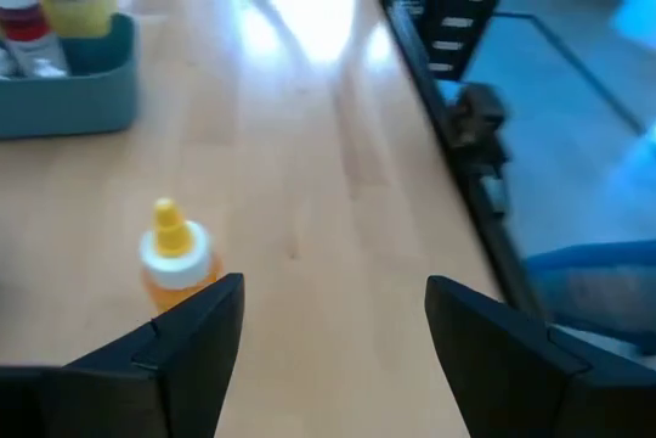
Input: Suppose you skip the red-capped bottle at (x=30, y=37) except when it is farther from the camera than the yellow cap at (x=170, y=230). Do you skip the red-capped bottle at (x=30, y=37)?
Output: no
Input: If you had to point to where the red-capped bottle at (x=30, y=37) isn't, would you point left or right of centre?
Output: right
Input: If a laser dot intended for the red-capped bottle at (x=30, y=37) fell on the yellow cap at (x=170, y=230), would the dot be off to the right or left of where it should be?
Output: right
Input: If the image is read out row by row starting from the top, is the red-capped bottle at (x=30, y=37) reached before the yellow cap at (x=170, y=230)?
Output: yes
